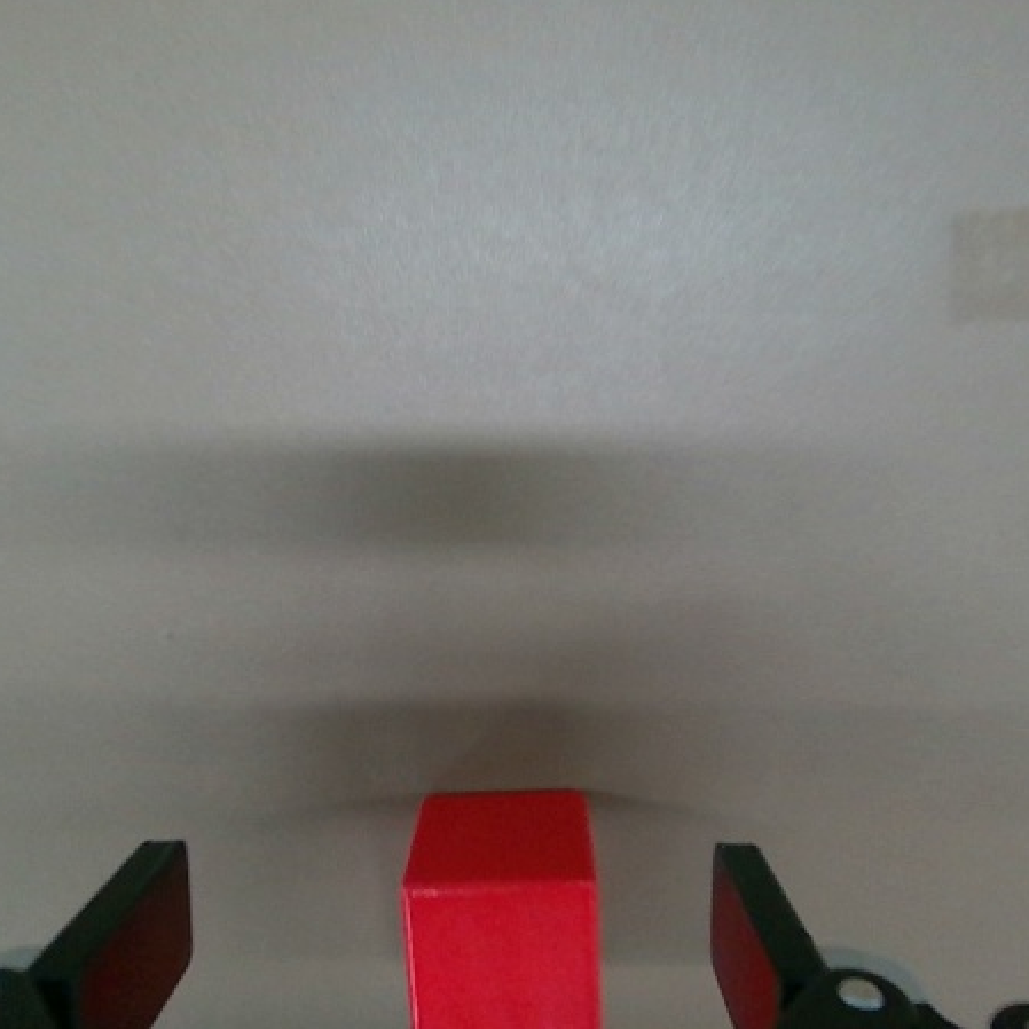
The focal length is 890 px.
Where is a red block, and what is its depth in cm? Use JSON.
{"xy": [498, 894], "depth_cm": 21.8}
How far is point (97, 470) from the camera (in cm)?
24.9
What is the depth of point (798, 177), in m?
0.230
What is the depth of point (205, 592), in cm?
25.7
